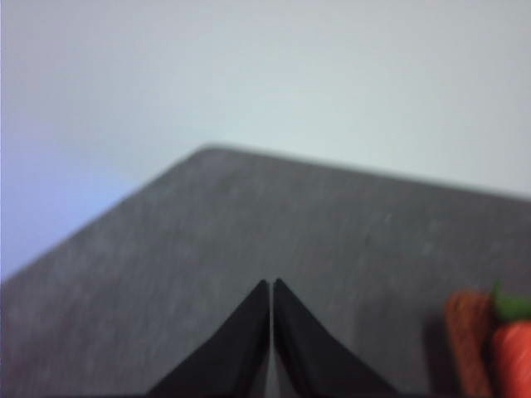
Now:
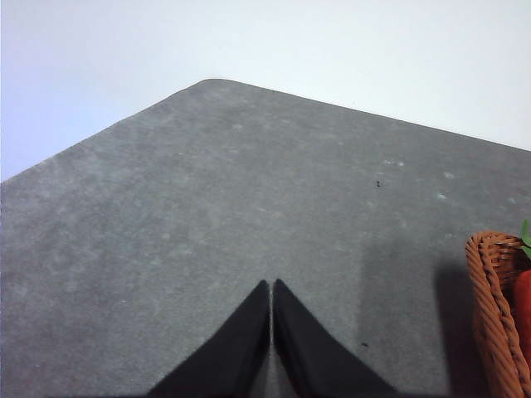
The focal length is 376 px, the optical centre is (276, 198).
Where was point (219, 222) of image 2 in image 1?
[221, 290]
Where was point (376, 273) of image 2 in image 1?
[368, 331]
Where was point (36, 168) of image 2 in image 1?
[52, 252]
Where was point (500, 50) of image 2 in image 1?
[470, 108]
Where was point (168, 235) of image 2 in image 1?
[174, 307]
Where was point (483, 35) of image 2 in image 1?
[452, 95]
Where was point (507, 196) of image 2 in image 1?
[489, 243]
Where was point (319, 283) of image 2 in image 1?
hidden
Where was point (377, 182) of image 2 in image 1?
[366, 239]
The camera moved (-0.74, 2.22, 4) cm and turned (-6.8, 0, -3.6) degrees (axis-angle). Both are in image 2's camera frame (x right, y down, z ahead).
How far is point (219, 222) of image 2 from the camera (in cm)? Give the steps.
Match in image 1: (221, 290)
Lens distortion: small
Without the rotation = (221, 290) rotated by (6.8, 0, 3.6) degrees = (218, 240)
Disparity in y = 240 − 222 = 18 px
Pixels from centre = 240 − 198 = 42 px
Depth = (focal length × move down − pixels from centre × move ahead) / disparity = (376 × 2.22 − 42 × 4) / 18 = (834.72 − 168) / 18 = 666.72 / 18 = 37.0 cm
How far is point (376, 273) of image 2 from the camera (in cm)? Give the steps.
Match in image 1: (368, 331)
Lens distortion: small
Without the rotation = (368, 331) rotated by (6.8, 0, 3.6) degrees = (358, 288)
Disparity in x = 358 − 376 = -18 px
Pixels from centre = 358 − 276 = 82 px
Depth = (focal length × move right − pixels from centre × move ahead) / disparity = (376 × (-0.74) − 82 × 4) / (-18) = (-278.24 − 328) / (-18) = -606.24 / (-18) = 33.7 cm
